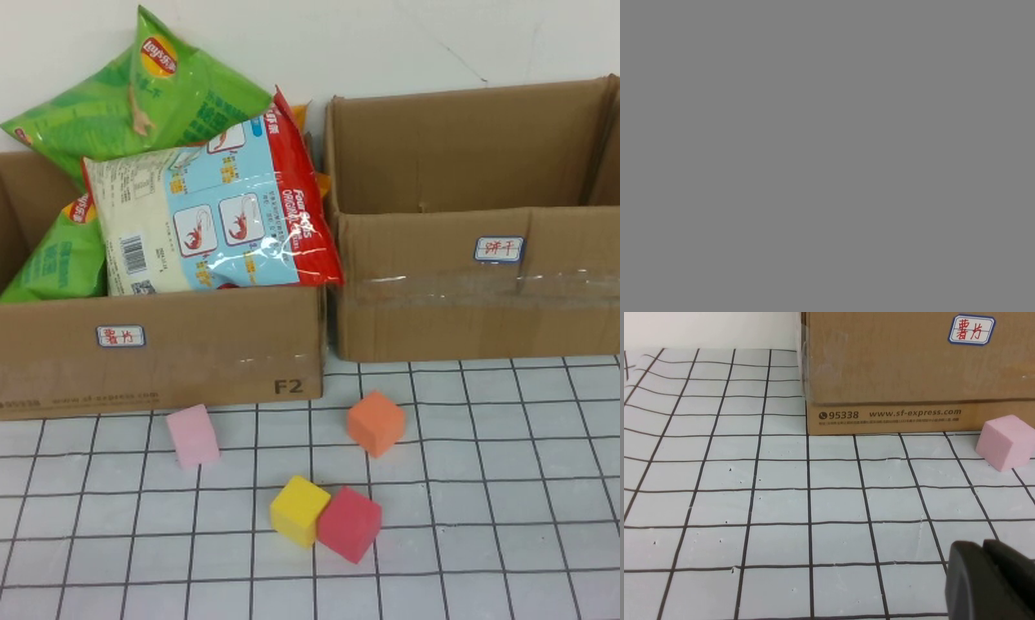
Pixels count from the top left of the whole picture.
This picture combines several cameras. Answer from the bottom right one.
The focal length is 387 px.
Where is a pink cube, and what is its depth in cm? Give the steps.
Location: (1006, 442)
Edges: (983, 426), (1029, 458)
Size in the image = √((1029 − 983)² + (458 − 426)²) = 56 px
Physical size ≈ 5.2 cm
Depth = focal length × physical size ÷ size in the image = 387 × 5.2 ÷ 56 = 35.9 cm
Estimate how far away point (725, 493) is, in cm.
33.1
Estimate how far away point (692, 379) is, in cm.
47.9
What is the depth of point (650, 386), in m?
0.461
